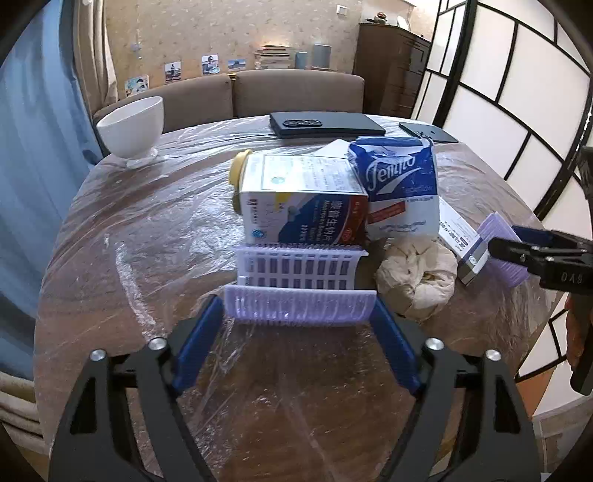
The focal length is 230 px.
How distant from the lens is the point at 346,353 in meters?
0.104

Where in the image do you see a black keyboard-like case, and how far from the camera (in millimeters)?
(326, 124), 251 millimeters

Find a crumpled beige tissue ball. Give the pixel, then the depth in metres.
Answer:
[417,280], 0.109 metres

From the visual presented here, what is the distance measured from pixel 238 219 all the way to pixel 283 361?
0.324 ft

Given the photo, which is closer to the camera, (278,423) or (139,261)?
(278,423)

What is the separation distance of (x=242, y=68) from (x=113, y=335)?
1.600 metres

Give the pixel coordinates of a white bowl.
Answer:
(132,126)

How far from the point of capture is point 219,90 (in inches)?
40.68

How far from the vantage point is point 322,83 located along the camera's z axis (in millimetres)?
1173

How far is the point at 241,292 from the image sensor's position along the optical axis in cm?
8.7

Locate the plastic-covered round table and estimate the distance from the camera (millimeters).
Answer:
(148, 230), 144 millimeters

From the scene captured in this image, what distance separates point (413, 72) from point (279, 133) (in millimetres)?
1691

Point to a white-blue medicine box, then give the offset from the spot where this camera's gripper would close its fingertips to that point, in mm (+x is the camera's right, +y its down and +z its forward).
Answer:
(304, 202), offset (6, -56, -10)

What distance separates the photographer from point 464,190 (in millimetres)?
215

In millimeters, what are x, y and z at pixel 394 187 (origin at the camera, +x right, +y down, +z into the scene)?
(56, -31, 117)

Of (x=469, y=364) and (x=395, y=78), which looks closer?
(x=469, y=364)

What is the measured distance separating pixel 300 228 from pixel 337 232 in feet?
0.074

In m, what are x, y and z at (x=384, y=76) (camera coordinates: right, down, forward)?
(0.622, -1.137, 1.167)

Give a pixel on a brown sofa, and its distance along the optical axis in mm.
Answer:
(297, 93), 1183 mm

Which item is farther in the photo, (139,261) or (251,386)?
(139,261)

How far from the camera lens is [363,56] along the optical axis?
1.219 m

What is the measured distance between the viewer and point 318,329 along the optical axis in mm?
112

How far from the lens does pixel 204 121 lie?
43.76 inches
